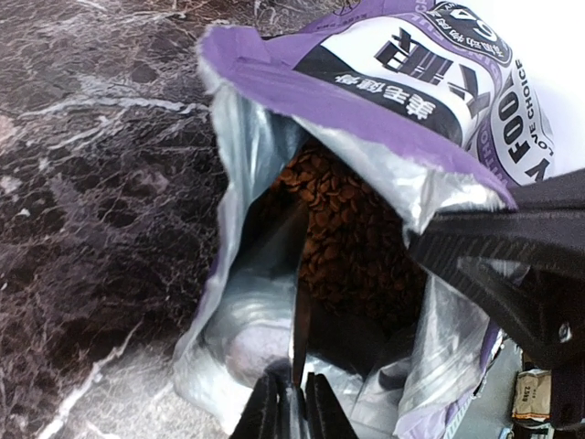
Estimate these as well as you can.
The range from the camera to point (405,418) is 10.2 centimetres.
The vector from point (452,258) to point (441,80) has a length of 6.3 centimetres.
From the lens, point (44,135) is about 12.0 centimetres away.
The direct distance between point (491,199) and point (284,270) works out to 6.7 centimetres.
